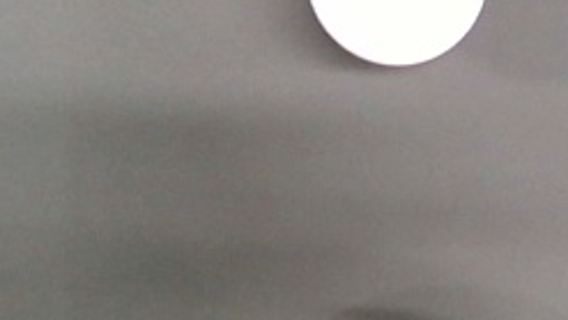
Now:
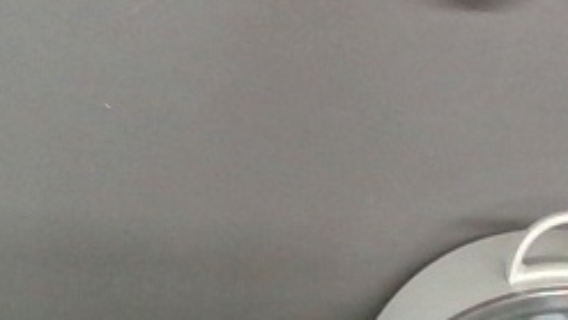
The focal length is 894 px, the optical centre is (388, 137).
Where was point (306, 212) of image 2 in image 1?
[166, 297]
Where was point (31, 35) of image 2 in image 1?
out of view
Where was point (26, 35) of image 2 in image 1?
out of view
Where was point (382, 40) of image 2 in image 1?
[251, 101]
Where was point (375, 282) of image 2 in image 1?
out of view
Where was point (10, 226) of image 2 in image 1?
out of view
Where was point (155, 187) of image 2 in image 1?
out of view
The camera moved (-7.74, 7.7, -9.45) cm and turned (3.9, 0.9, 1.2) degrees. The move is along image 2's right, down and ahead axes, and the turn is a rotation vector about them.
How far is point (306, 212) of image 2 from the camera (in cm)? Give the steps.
Same point in image 1: (166, 297)
Lens distortion: small
Corrected for the turn = (166, 297) rotated by (-3.9, -0.9, -1.2) degrees = (152, 366)
Shift in x = 152 - 306 = -154 px
Pixels from centre = 152 - 388 = -236 px
Depth = (focal length * move right - pixels from centre * move ahead) / shift = (894 * (-7.74) - (-236) * (-9.45)) / (-154) = (-6919.56 - 2230.2) / (-154) = -9149.76 / (-154) = 59.4 cm
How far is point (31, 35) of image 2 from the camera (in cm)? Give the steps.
Same point in image 1: out of view, so can't triangulate
Estimated depth: about 57.3 cm
